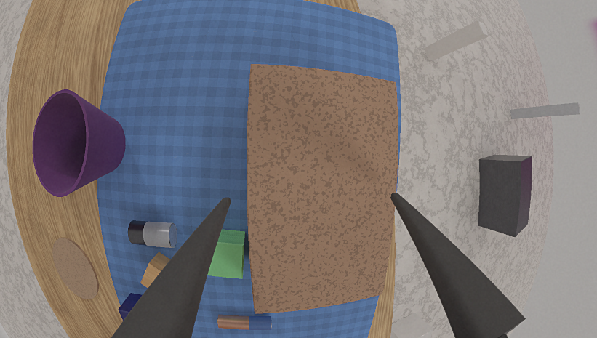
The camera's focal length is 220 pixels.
In camera coordinates, the spot at pixel (x=295, y=27) has a depth of 0.218m.
Along the camera's viewing axis, the block seen at (x=228, y=255) is 0.184m out.
The distance between the lens and the spot at pixel (x=165, y=160) is 0.201m.
The distance from the camera to the battery seen at (x=153, y=233) is 0.179m.
From the camera, the coaster seen at (x=78, y=267) is more distant than the cup seen at (x=73, y=143) by 0.023m.
The scene depth at the spot at pixel (x=383, y=106) is 0.150m.
